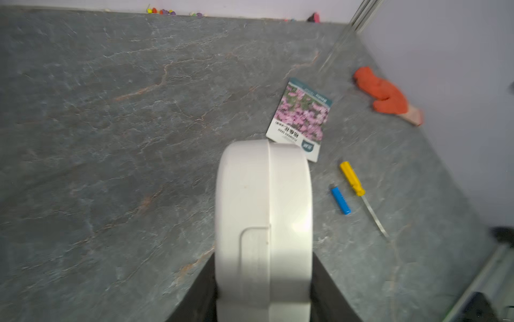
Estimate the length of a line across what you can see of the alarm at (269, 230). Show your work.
Physical span ≈ 3.6 cm
Endpoints: (215, 230), (312, 230)
Span in the image = 312 - 215 = 97 px
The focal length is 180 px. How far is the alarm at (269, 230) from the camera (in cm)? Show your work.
Depth = focal length * physical span / span in the image = 180 * 3.6 / 97 = 6.7 cm
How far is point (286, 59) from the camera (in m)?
0.449
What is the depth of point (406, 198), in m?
0.398
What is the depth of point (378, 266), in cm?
31.8
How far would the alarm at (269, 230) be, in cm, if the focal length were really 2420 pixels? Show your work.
Depth = focal length * physical span / span in the image = 2420 * 3.6 / 97 = 89.8 cm
